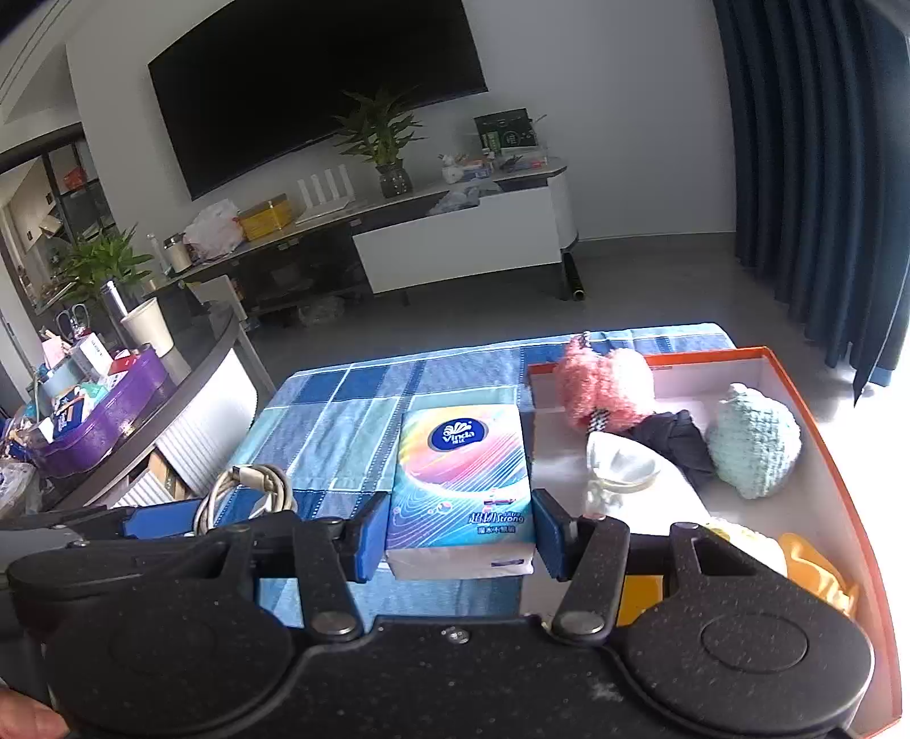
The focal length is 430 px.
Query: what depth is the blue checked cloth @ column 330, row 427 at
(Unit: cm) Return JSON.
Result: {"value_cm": 45.5}
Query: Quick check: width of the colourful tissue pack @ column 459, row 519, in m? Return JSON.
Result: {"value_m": 0.045}
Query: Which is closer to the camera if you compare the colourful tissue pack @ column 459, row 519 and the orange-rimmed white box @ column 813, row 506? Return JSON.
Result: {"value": "colourful tissue pack"}
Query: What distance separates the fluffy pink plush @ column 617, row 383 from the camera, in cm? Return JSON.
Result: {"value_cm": 29.2}
